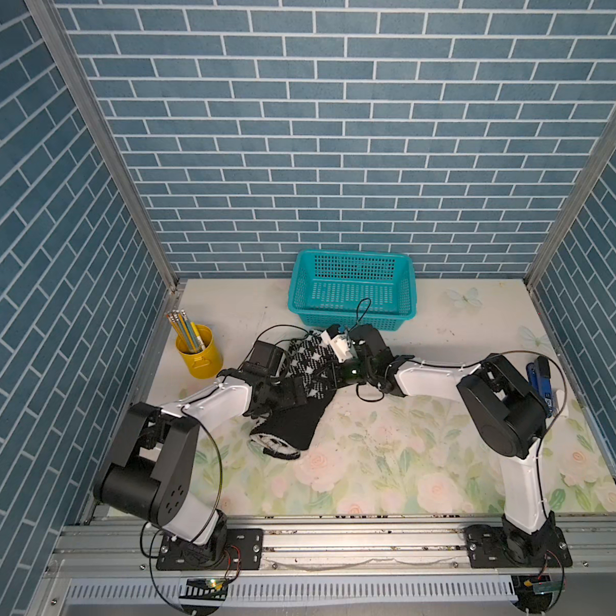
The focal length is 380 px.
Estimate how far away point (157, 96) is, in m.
0.838
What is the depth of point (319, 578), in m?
0.727
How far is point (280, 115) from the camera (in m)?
0.872
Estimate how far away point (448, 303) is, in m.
1.192
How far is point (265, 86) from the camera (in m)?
0.822
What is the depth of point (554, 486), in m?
0.836
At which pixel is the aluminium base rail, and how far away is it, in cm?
(296, 547), 76.6 cm
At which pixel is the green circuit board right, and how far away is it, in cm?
(540, 587), 71.7 cm
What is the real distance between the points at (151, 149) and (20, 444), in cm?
69.7
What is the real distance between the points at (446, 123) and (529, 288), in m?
0.654
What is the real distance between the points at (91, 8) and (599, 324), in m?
1.311
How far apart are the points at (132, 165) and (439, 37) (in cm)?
77.2
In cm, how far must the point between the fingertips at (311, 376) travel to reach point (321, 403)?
7.0
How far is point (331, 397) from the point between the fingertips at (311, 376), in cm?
7.1
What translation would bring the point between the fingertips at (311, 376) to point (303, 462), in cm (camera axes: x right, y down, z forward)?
-1.4, 18.5, -7.2
